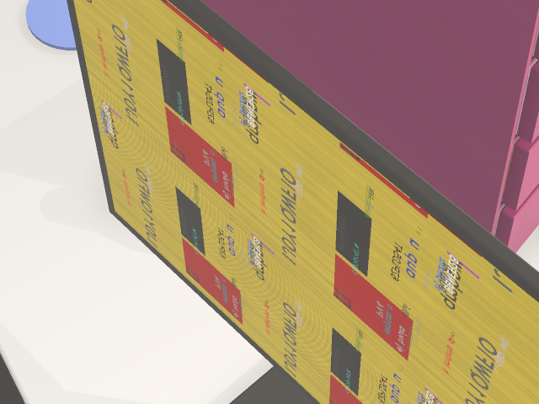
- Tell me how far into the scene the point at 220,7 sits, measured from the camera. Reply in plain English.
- Estimated at 1.074 m.
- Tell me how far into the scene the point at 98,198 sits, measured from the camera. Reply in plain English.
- Estimated at 1.145 m.
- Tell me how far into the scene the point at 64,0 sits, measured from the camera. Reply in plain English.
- Estimated at 1.265 m.
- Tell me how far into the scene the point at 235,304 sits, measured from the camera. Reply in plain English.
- Estimated at 0.943 m.
